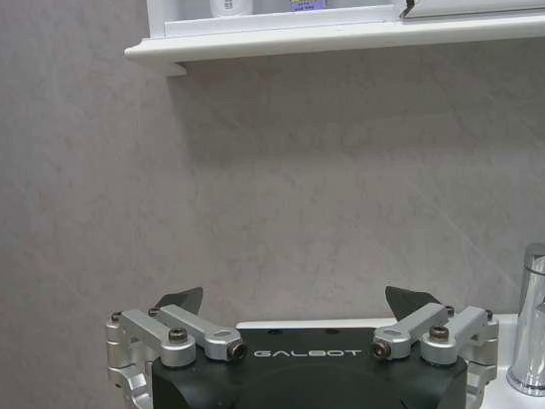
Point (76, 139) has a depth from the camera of 389 millimeters.
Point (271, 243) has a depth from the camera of 394 millimeters.
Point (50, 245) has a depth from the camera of 410 millimeters.
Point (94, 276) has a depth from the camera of 413 millimeters.
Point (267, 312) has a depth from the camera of 406 millimeters.
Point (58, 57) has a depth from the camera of 376 millimeters.
